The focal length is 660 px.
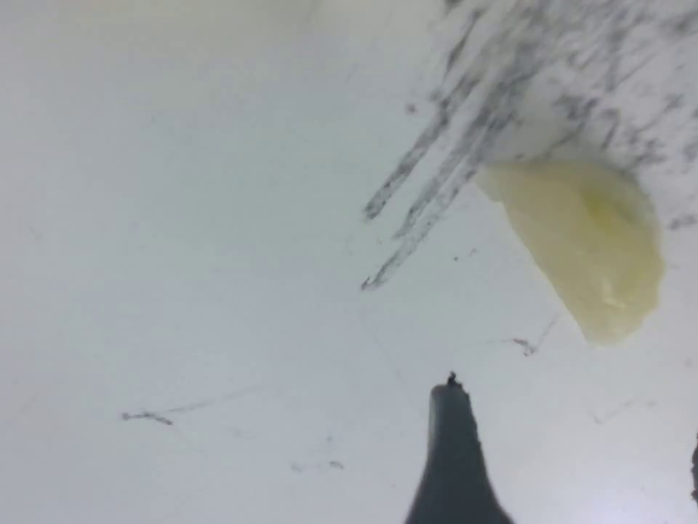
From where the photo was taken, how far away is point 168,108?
18.7 centimetres

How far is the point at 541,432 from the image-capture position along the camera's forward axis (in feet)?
0.64

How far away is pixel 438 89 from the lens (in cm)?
17.5

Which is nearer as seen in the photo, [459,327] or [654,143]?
[654,143]

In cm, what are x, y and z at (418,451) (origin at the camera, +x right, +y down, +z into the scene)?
(2.1, 5.9, 20.4)

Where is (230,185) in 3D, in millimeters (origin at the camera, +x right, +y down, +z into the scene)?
(-34, -22, 190)

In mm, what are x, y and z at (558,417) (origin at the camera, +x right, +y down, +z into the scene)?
(61, 45, 194)

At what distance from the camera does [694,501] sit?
7.67 inches

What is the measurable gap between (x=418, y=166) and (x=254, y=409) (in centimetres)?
9.2

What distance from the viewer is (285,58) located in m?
0.18

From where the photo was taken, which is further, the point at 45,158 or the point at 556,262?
the point at 45,158

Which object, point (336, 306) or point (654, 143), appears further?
point (336, 306)

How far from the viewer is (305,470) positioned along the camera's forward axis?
0.694 ft

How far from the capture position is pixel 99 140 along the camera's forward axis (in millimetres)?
192

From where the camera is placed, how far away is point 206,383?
20.8 cm

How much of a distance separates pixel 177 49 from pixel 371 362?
4.15 inches

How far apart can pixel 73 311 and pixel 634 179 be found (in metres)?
0.17

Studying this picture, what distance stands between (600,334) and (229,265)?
4.23 inches

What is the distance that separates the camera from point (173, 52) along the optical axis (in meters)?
0.18

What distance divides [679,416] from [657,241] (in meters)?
0.05
